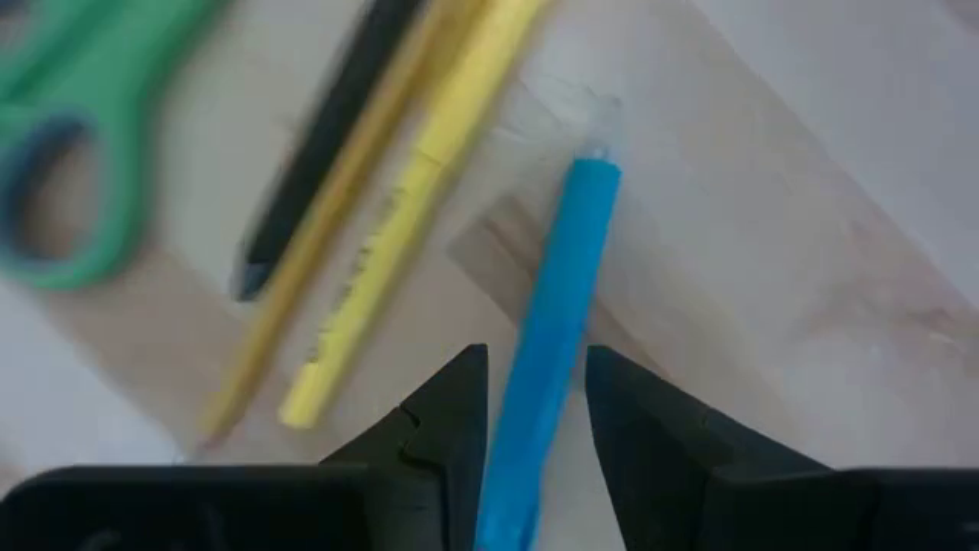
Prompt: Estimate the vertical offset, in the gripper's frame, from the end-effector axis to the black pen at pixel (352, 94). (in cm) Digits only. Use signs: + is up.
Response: 5.5

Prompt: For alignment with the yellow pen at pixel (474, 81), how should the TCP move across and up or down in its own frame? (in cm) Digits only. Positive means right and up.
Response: [-1.4, 5.8]

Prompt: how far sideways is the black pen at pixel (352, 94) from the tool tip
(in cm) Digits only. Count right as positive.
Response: -4.5

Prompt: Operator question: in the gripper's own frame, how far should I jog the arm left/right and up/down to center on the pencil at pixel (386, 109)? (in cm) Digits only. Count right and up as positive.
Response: [-3.6, 5.2]

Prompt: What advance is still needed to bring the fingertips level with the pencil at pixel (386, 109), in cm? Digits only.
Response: 3.2

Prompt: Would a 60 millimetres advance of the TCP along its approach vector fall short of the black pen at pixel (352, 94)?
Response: no

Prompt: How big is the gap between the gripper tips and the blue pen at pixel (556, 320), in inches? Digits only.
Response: 0.6

